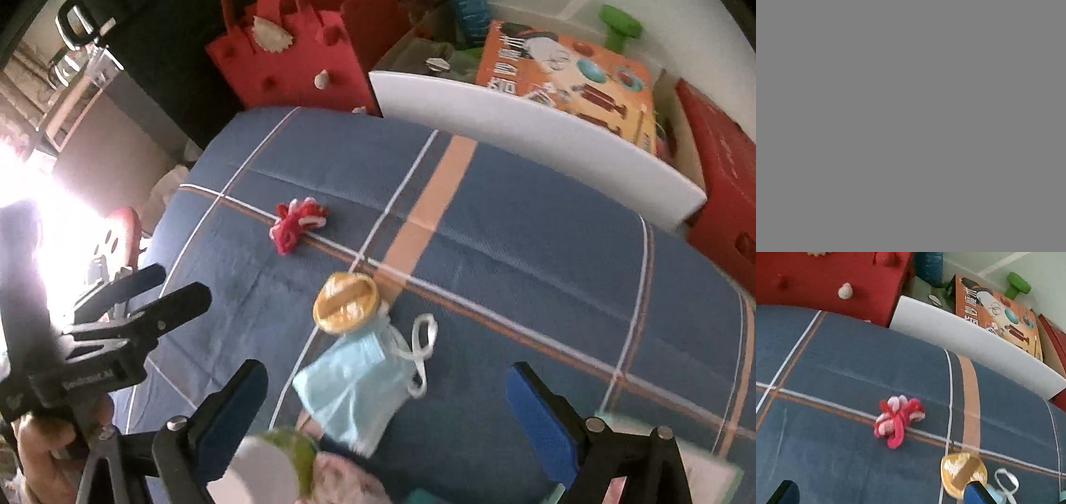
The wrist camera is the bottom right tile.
From the lens, the surface at (860, 400) is about 0.226 m away.
The camera is separated from the bed near (845, 498) by 0.159 m.
The z-distance from the camera to the red-and-pink yarn bow near (898, 419) is 0.201 m.
The depth of the surface at (853, 341) is 0.280 m.
Comparing how far the surface at (781, 257) and the surface at (958, 298) are from the camera, the farther is the surface at (958, 298).
